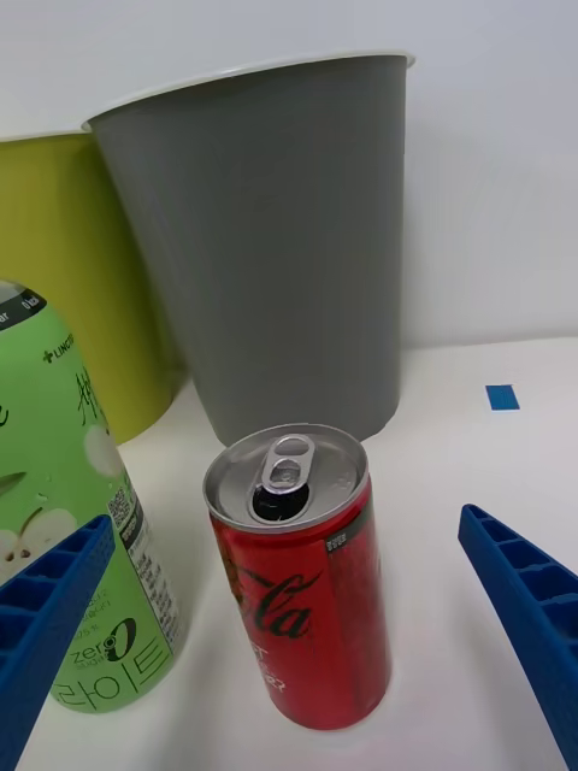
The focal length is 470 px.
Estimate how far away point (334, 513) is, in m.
0.13
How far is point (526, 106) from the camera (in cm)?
35.5
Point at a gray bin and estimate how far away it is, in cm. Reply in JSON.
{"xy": [273, 239], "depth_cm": 25.4}
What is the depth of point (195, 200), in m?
0.25
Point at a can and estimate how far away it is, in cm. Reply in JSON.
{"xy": [295, 531], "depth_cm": 12.8}
